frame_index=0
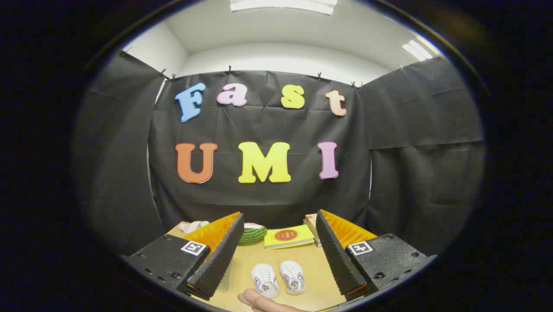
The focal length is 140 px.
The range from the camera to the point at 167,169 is 30.4 inches.
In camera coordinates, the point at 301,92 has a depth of 41.6 inches.
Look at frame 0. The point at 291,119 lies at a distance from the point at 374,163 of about 33.5 inches.
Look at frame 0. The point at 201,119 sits 34.6 inches from the camera.
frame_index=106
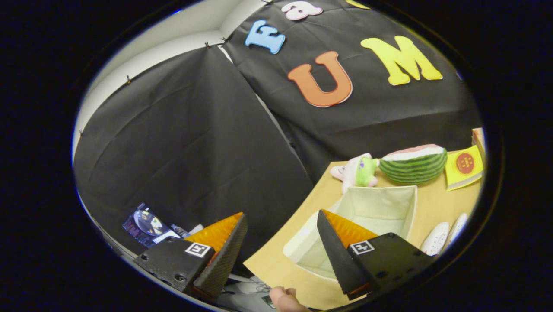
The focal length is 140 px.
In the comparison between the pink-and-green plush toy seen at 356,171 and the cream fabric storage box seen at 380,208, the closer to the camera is the cream fabric storage box.
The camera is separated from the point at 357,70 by 17.2 inches.
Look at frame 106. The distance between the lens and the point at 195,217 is 24.1 inches.
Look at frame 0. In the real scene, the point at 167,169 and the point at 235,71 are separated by 43.2 inches, point to point.
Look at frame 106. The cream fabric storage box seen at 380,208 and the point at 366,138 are 17.3 inches apart.
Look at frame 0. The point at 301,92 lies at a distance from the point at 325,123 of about 14.8 inches.
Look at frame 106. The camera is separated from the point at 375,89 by 17.5 inches.
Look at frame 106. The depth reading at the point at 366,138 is 24.0 inches.
